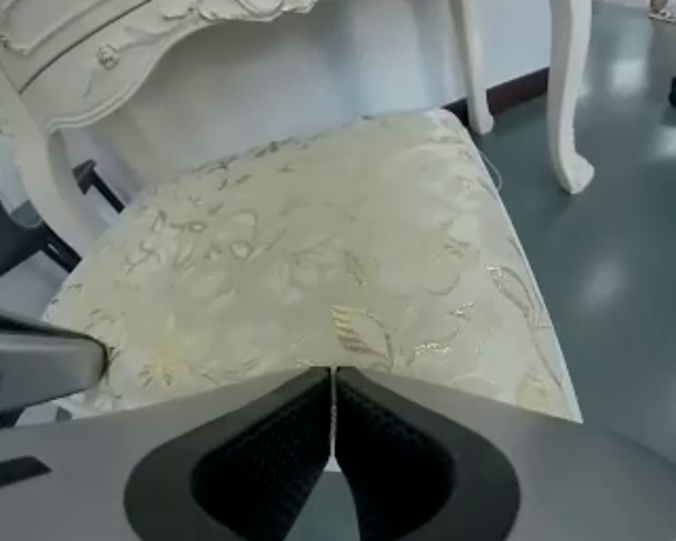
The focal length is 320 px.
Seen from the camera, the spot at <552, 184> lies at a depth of 681 millimeters.
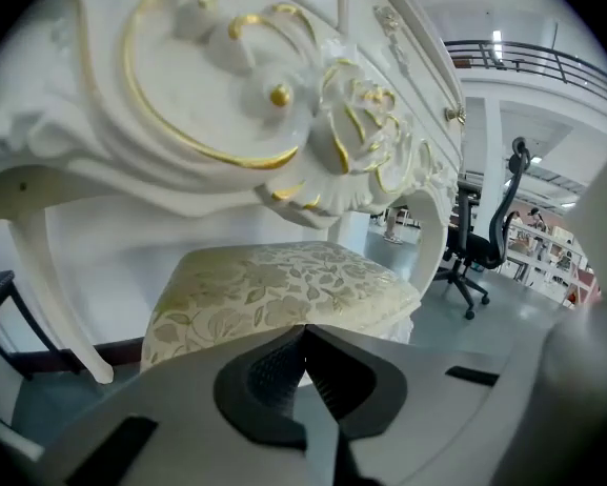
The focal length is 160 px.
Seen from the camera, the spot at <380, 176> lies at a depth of 70 millimeters.
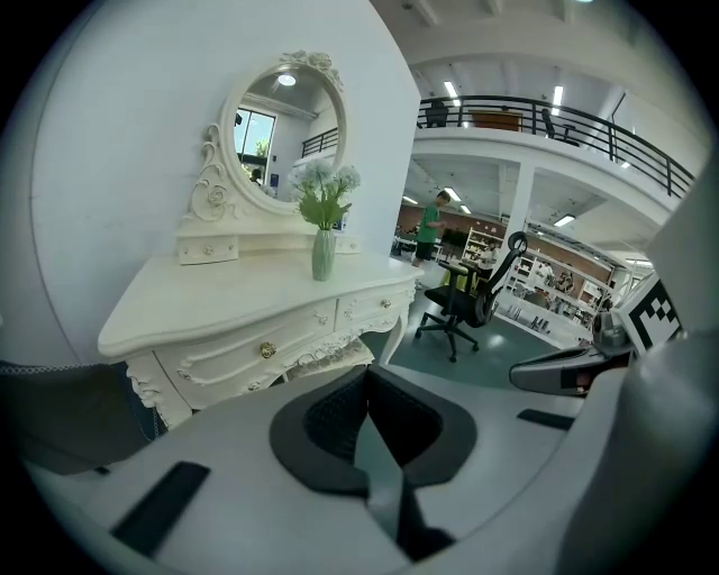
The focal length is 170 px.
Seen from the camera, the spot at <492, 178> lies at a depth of 2725 millimeters.
